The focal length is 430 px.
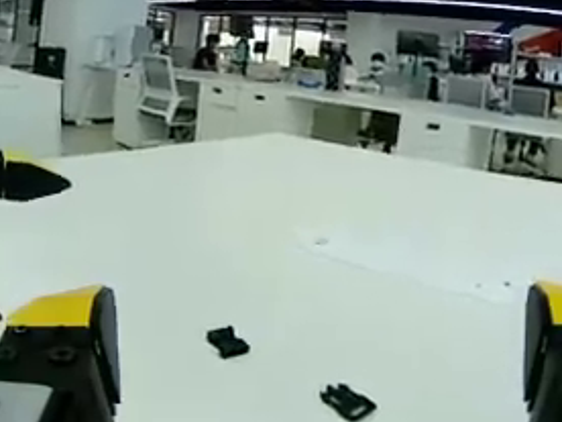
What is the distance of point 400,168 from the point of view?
841 millimetres

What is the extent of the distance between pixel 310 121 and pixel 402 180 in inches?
81.72

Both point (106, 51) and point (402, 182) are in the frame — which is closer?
point (402, 182)

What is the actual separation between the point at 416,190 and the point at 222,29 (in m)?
4.07

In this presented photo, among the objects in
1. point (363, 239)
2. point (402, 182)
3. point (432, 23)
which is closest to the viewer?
point (363, 239)

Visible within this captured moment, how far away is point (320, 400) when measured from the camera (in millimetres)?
240

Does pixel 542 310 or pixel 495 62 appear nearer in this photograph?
pixel 542 310

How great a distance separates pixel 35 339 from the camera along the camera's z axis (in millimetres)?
83

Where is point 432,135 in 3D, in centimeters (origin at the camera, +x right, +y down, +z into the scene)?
(73.3, -34.9, 197.1)

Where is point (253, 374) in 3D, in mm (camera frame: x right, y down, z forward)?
(-19, 104, 259)

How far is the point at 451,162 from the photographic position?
194.2 centimetres

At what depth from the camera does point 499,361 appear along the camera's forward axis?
26.6 centimetres

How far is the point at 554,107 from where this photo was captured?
3.16m

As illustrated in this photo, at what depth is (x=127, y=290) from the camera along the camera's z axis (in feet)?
1.09

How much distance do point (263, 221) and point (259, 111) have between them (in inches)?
88.87

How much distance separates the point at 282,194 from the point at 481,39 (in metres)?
3.83

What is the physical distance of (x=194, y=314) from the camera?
12.42 inches

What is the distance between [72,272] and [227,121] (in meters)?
2.57

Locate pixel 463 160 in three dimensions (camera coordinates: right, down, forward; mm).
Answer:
(867, -218, 1919)

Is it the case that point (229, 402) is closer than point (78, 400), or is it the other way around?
point (78, 400)

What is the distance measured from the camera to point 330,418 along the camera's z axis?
225 millimetres

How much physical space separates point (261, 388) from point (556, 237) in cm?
44.6

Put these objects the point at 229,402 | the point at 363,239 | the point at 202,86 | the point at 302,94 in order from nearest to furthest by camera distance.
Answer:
1. the point at 229,402
2. the point at 363,239
3. the point at 302,94
4. the point at 202,86
